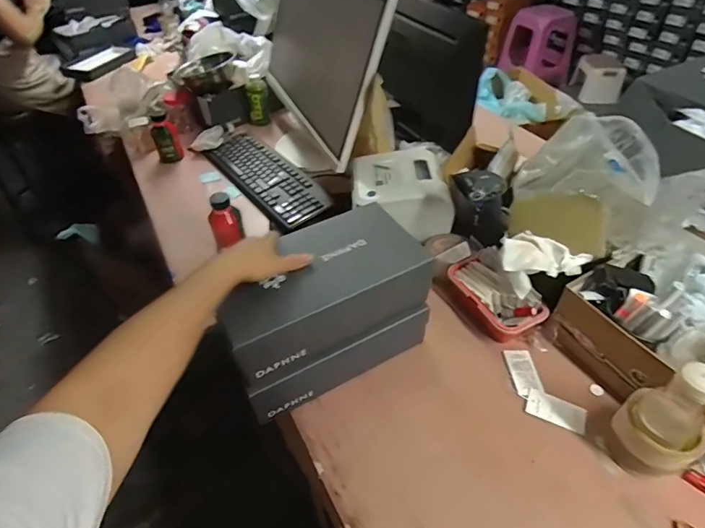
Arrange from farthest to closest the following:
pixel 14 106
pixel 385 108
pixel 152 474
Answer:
1. pixel 14 106
2. pixel 152 474
3. pixel 385 108

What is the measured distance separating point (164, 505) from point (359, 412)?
0.865 metres

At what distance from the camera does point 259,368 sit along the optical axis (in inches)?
22.04

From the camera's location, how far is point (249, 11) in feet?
4.572

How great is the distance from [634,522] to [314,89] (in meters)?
1.114

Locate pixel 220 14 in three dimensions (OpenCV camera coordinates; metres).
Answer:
(-0.484, -0.917, 1.527)

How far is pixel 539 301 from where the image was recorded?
2.289 feet

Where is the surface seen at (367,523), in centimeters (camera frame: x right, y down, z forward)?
(1.9, 32.8, 54.9)

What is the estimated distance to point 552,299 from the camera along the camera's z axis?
2.269 ft

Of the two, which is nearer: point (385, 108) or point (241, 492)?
point (385, 108)

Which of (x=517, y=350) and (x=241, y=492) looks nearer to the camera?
(x=517, y=350)

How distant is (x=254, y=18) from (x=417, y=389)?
1371 millimetres

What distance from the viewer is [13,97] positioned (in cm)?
142.0

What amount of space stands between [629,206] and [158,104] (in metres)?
1.222

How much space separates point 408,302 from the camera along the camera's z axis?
63.9 cm

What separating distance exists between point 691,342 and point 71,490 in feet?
2.393

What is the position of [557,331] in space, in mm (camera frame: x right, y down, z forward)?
(329, 107, 699)

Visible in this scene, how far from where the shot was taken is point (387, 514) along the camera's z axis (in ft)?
1.823

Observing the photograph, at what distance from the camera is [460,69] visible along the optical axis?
2.891 ft

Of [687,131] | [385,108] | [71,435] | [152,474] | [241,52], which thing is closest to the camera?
[71,435]

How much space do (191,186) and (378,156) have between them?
53.0cm

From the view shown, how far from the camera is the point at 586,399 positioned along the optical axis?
66.7 cm

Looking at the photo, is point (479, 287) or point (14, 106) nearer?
point (479, 287)
